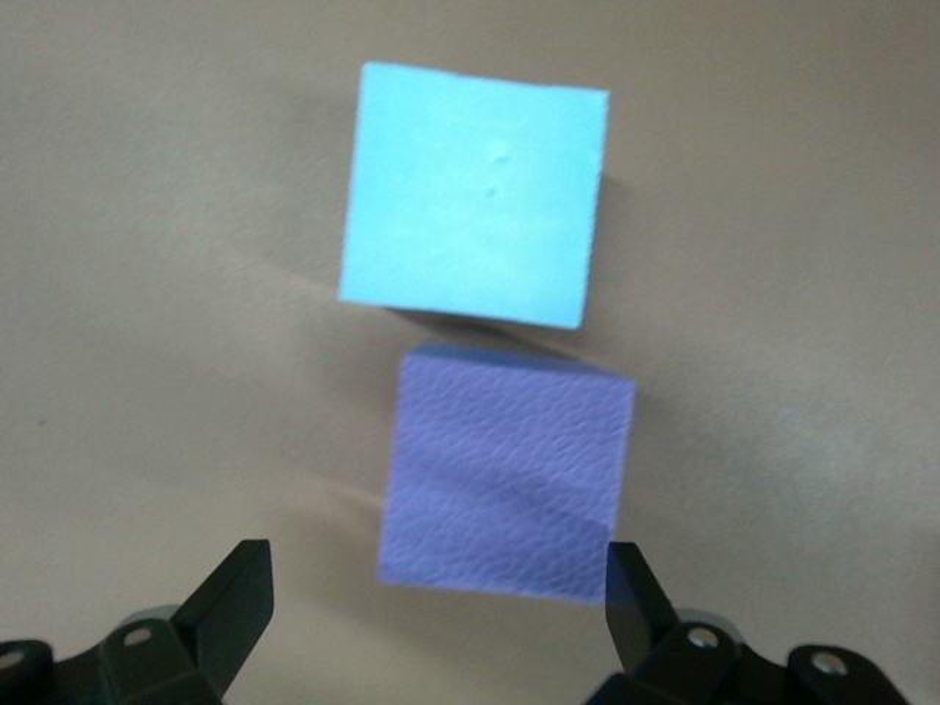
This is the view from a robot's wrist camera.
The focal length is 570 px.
| the light blue block located at <475, 187> width across | 6.0 cm |
| the purple block located at <510, 441> camera range | 14.9 cm |
